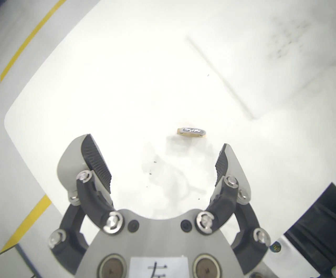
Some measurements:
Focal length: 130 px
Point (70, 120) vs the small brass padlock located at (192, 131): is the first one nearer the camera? no
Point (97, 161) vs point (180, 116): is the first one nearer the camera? yes
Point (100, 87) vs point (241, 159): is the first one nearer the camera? no
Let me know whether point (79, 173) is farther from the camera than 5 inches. no
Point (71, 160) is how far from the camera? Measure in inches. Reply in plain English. The camera is 3.3 inches from point (71, 160).
